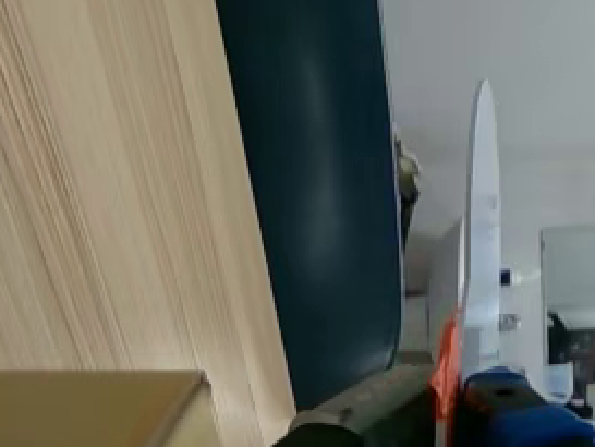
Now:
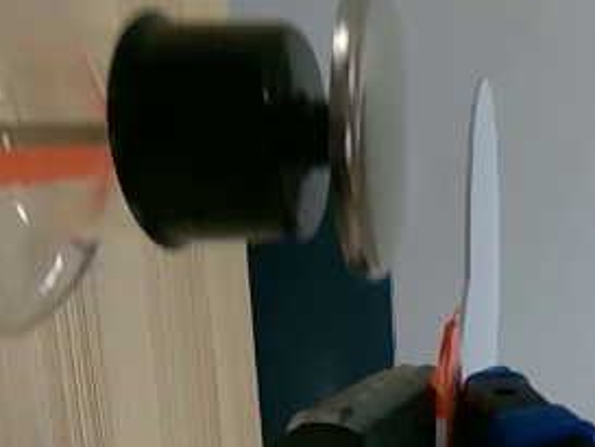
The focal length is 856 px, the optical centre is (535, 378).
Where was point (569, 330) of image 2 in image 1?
[577, 23]
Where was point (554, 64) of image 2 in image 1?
out of view
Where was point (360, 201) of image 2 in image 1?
moved
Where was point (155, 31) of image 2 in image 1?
moved
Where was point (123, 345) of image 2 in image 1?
[49, 3]
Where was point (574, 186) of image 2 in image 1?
out of view
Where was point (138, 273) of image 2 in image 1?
out of view
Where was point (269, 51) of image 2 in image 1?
moved
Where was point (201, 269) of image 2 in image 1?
out of view
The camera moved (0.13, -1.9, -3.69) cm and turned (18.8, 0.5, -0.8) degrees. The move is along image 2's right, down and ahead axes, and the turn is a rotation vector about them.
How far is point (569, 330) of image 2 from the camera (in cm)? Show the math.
Match in image 1: (577, 23)
Lens distortion: small
Corrected for the turn = (577, 23) rotated by (-18.8, -0.5, 0.8) degrees = (569, 323)
Parallax in y = 323 − 330 = -7 px, too small to triangulate
Estimated depth ≈ 209.4 cm
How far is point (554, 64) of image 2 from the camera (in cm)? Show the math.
Match in image 1: out of view, so can't triangulate
Estimated depth ≈ 131.7 cm
